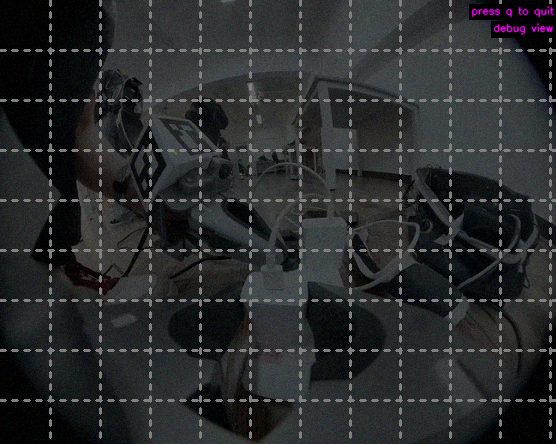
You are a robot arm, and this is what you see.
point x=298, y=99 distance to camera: 3277 millimeters
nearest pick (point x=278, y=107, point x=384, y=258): point x=384, y=258
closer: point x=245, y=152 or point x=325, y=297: point x=325, y=297
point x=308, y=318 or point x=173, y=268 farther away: point x=173, y=268
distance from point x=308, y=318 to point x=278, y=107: 6561 millimeters
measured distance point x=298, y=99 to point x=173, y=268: 5099 millimeters
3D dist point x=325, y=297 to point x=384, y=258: 209 millimeters
